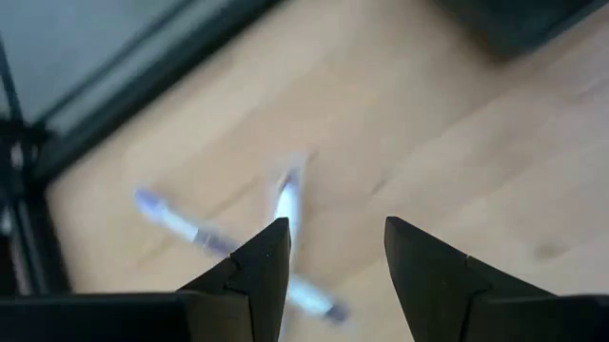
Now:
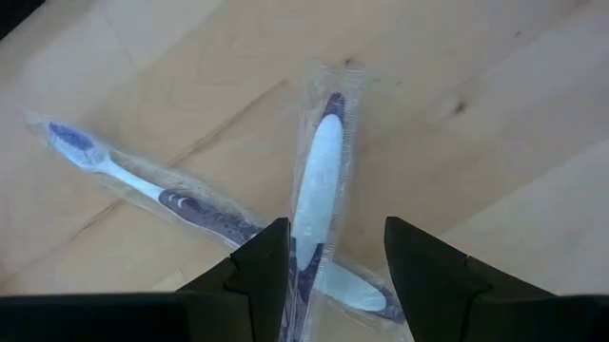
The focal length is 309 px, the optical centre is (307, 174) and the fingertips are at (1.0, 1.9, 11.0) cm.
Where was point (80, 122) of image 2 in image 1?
[154, 184]
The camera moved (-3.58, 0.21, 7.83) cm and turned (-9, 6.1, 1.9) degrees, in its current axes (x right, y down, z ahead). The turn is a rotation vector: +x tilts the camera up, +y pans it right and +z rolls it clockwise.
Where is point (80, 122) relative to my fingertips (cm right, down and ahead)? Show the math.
Match in image 1: (154, 184)
Lens distortion: small
With the camera's turn undone = (154, 184) rotated by (9, -6.1, -1.9) degrees = (109, 140)
Shift in x = 109 − 80 = 29 px
Pixels from centre = 109 − 307 = -198 px
Depth = (focal length × move right − pixels from centre × move ahead) / shift = (309 × (-3.58) − (-198) × 7.83) / 29 = (-1106.22 − (-1550.34)) / 29 = 444.12 / 29 = 15.3 cm
Right of the camera = (x − centre x) × depth / focal length = (80 − 307) × 15.3 / 309 = -11.2 cm
Down from the camera = (y − centre y) × depth / focal length = (122 − 174) × 15.3 / 309 = -2.6 cm
Offset = (right, down, depth) − fingertips = (-11.2, -2.6, 15.3) − (1.0, 1.9, 11.0) = (-12.2, -4.5, 4.3) cm
Between the fingers? no
